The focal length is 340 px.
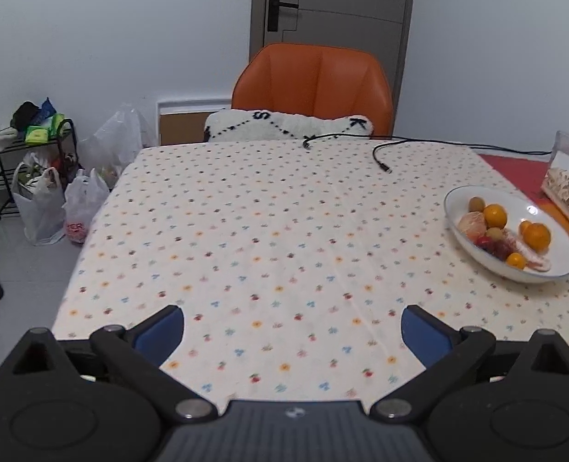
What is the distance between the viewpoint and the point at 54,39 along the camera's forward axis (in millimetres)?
1282

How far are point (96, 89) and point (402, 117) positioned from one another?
171.7 centimetres

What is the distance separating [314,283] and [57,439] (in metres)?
0.298

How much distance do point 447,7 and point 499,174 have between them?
1189 millimetres

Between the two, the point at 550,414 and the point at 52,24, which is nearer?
the point at 550,414

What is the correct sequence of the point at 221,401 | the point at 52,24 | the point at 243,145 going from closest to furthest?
the point at 221,401 → the point at 243,145 → the point at 52,24

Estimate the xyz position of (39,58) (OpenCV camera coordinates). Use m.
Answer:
(-1.330, -0.918, 1.312)

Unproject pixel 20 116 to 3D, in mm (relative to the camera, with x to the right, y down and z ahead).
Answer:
(-1406, -600, 1331)

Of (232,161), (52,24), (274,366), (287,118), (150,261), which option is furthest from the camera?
(52,24)

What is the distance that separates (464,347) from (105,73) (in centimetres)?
190.9

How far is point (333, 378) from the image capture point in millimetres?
246

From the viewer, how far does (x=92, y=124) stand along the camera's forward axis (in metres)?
1.613

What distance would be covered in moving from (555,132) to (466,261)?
885 millimetres

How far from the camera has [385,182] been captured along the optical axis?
520 millimetres

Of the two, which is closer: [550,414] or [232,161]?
[550,414]

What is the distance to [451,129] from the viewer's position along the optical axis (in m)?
1.399

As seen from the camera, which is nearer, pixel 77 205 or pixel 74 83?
pixel 77 205

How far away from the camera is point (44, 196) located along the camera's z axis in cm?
132.6

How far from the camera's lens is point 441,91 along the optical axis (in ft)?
4.671

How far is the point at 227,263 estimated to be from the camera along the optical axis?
1.147ft

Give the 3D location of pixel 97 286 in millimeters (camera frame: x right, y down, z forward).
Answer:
(-188, 56, 305)

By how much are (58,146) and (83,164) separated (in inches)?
6.90

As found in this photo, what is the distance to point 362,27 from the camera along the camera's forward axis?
156.8 centimetres
